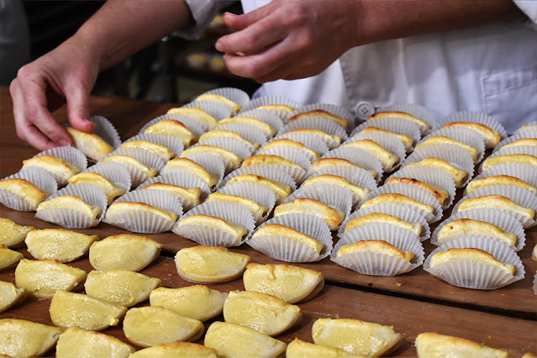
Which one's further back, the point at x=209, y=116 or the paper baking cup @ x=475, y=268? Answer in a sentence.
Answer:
In this photo, of the point at x=209, y=116 and the paper baking cup @ x=475, y=268, the more distant one is the point at x=209, y=116.
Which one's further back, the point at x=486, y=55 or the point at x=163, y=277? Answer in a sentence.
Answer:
In this photo, of the point at x=486, y=55 and the point at x=163, y=277, the more distant one is the point at x=486, y=55.
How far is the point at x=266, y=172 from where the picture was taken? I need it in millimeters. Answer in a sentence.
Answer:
The point at x=266, y=172 sits 953 mm from the camera.
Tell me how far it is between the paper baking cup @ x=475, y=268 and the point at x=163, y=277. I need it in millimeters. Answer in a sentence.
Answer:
The actual distance between the paper baking cup @ x=475, y=268 and the point at x=163, y=277 is close to 274 mm.
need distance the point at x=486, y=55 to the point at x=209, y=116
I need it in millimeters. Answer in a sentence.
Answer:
Measured point to point, the point at x=486, y=55 and the point at x=209, y=116 are 349 mm apart.
